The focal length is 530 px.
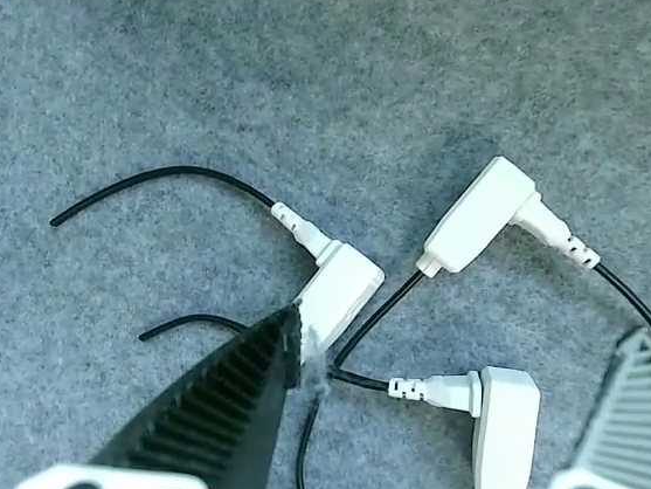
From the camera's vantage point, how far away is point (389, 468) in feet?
0.789

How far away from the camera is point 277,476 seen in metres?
0.249

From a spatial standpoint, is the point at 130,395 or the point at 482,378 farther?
the point at 130,395

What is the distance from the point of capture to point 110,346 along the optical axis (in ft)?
0.875

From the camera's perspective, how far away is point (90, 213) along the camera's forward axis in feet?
0.893

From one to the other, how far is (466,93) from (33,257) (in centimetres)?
23.2

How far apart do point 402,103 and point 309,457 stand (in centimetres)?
17.1

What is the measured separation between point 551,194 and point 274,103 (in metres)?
0.136

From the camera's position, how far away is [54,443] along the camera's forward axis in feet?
0.880

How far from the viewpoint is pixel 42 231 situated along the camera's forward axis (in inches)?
10.88

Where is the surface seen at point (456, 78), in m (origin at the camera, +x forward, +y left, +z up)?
(0.245, -0.060, 0.076)

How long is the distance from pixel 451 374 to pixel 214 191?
5.61 inches

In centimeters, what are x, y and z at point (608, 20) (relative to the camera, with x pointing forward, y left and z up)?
(23.5, -12.6, 9.9)

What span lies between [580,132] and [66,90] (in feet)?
0.830

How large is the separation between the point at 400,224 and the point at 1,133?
216mm

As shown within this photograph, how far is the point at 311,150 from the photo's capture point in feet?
0.833

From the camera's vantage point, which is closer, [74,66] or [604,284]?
[604,284]

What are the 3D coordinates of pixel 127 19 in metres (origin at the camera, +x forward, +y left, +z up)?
(0.273, 0.101, 0.115)

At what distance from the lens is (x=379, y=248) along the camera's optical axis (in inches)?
9.71

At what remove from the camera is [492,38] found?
24.3 cm
